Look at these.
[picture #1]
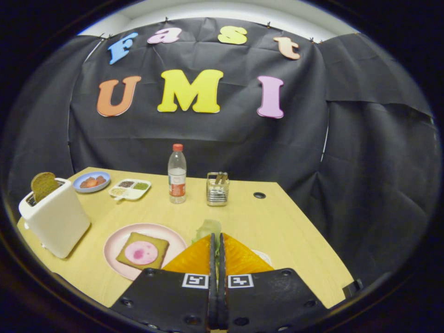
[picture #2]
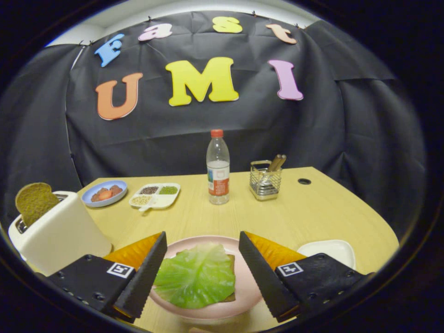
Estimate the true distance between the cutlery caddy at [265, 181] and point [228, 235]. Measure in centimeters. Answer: Roughly 20.9 cm.
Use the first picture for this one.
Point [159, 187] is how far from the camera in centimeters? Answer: Roughly 63.7 cm.
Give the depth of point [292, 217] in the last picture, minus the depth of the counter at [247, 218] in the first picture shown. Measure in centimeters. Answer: -12.1 cm.
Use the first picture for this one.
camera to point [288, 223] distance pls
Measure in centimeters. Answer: Roughly 42.8 cm.
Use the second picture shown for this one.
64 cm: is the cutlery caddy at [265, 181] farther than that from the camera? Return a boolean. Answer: False
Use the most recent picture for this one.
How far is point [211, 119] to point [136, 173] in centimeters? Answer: Roughly 53.9 cm.
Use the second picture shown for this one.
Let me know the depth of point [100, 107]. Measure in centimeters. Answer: Roughly 57.8 cm.
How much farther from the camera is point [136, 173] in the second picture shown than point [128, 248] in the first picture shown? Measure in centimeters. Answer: 50.6 cm.
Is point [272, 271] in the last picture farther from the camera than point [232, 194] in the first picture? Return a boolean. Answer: False
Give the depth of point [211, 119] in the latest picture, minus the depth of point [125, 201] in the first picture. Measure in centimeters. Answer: 23.4 cm.
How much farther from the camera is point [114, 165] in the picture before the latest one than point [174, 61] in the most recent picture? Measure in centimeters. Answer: 20.5 cm.
